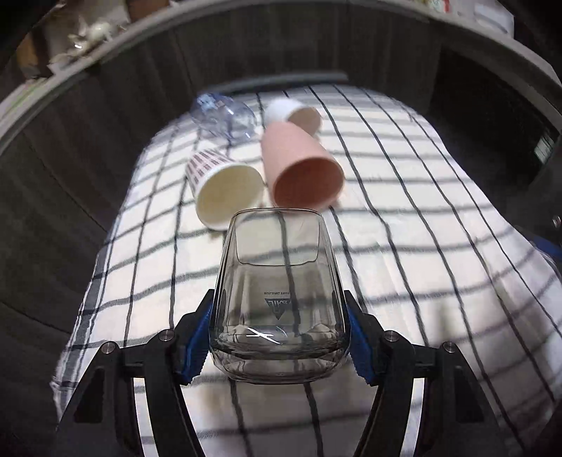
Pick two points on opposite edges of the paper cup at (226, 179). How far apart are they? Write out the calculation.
Real size ~ 5.9 cm
Opposite edges: (195, 202), (247, 164)
Size in pixels = sqrt((247 - 195)**2 + (202 - 164)**2) = 64 px
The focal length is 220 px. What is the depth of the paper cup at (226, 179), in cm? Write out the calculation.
Distance = focal length * real size / size in pixels = 220 * 5.9 / 64 = 20.3 cm
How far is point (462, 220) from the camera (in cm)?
19.9
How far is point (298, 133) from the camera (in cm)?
21.0
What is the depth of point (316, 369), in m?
0.08
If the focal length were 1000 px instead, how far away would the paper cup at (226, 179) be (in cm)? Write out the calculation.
Distance = focal length * real size / size in pixels = 1000 * 5.9 / 64 = 92.2 cm
